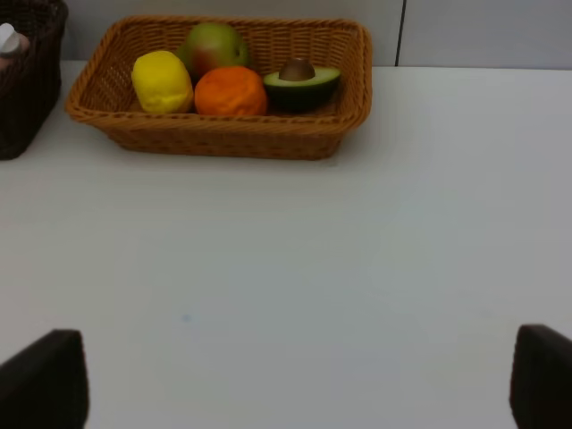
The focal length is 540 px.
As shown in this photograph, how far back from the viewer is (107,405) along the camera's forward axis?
0.392 m

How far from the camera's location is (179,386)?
0.400 meters

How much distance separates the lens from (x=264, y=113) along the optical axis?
0.560 meters

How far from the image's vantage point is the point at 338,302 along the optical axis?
44.3 cm

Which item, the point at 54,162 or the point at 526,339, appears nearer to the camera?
the point at 526,339

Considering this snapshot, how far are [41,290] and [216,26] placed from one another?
31.9 cm

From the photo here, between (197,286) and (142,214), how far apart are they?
10.7cm

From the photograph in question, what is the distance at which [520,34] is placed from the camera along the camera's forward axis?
62.9cm

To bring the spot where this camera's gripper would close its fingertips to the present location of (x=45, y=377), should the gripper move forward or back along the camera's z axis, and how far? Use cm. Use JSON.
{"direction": "back", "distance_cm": 2.1}

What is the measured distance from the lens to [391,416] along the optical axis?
14.91 inches

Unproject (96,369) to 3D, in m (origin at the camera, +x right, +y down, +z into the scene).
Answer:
(-0.143, 0.114, 0.412)

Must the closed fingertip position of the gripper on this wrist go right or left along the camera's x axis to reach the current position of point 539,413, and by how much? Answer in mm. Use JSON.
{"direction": "right", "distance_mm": 46}

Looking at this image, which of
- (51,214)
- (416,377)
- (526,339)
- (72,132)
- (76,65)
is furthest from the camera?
(76,65)

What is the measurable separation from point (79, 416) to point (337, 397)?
30.0 centimetres

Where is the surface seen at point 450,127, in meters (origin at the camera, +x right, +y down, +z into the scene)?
(0.180, -0.100, 0.591)

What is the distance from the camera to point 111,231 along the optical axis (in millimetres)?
507

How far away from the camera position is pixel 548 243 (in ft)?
1.563

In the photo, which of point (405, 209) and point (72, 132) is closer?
point (405, 209)

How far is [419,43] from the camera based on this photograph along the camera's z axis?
646mm

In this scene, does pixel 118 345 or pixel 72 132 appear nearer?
pixel 118 345

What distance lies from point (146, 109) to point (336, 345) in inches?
12.69

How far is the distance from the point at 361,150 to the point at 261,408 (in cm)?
29.5

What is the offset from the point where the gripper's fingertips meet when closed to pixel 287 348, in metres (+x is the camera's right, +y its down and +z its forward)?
(-0.003, 0.069, 0.298)

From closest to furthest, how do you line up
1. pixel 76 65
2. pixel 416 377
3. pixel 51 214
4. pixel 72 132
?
pixel 416 377, pixel 51 214, pixel 72 132, pixel 76 65

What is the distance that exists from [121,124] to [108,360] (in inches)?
8.61

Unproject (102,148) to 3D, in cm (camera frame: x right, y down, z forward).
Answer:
(-19.9, -7.6, 58.8)

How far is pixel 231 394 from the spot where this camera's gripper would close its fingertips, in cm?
29.4
